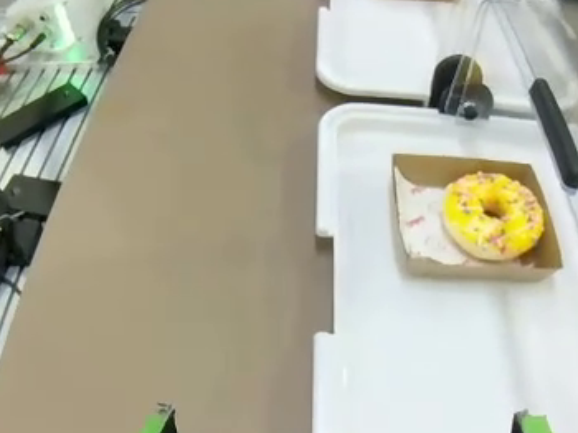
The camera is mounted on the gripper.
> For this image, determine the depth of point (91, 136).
Around 625mm.
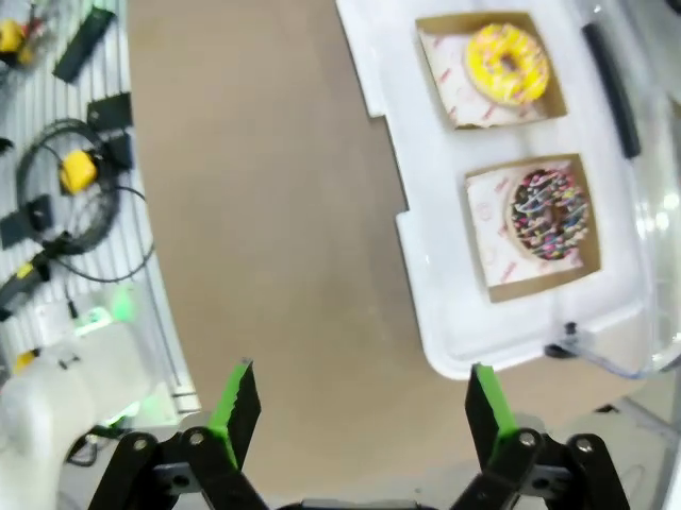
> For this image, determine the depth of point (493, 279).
Around 380mm.
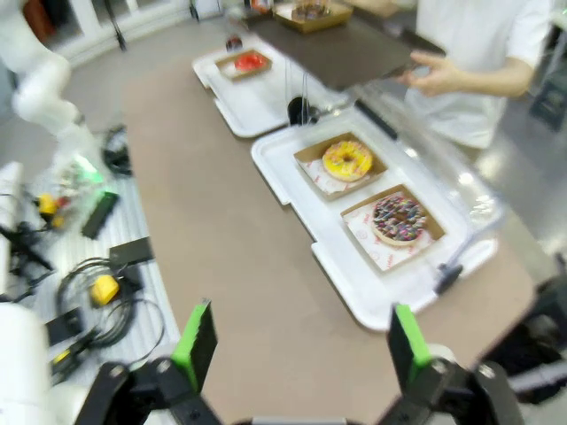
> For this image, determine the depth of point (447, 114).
Around 776mm.
